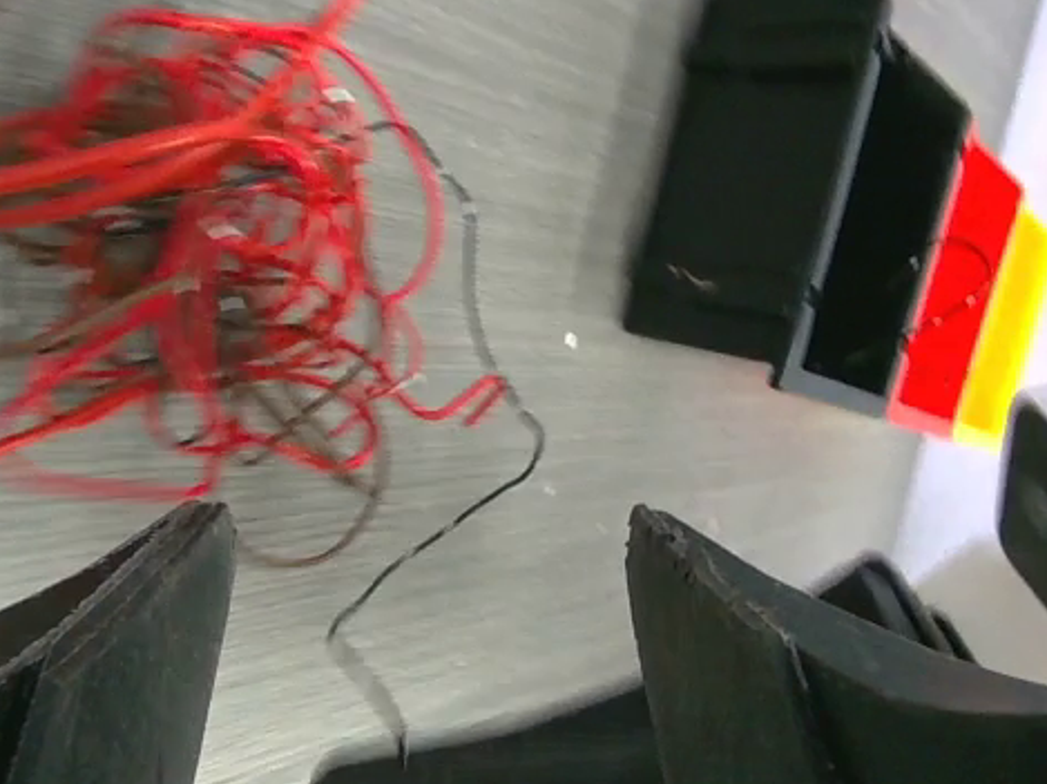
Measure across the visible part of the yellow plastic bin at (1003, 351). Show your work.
Physical size ~ 14.6 cm
Opposite edges: (974, 444), (1040, 223)
Size in pixels = sqrt((1040 - 974)**2 + (444 - 223)**2) = 231 px
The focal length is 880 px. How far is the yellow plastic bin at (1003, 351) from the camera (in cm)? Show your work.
Depth = focal length * physical size / size in pixels = 880 * 14.6 / 231 = 55.6 cm
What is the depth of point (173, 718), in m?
0.11
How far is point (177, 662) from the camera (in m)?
0.12
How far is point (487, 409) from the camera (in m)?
0.32
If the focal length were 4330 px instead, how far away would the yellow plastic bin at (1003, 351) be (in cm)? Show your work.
Depth = focal length * physical size / size in pixels = 4330 * 14.6 / 231 = 273.7 cm
